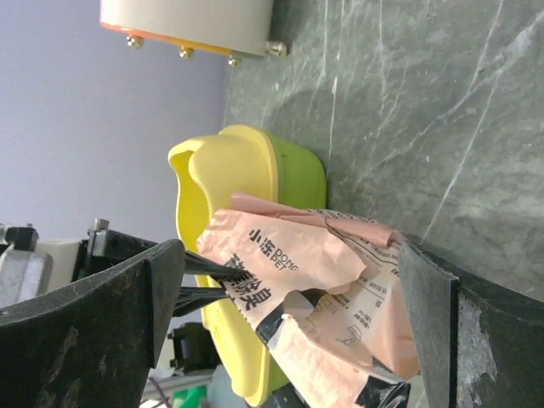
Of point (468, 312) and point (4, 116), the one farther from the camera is point (4, 116).
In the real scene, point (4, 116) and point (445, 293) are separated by 0.906 m, point to point.
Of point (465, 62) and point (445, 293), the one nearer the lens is point (445, 293).
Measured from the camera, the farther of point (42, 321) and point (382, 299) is point (382, 299).
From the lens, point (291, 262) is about 0.299 m away.
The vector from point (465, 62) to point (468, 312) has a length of 0.254 m.
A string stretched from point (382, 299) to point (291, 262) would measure 0.082 m.
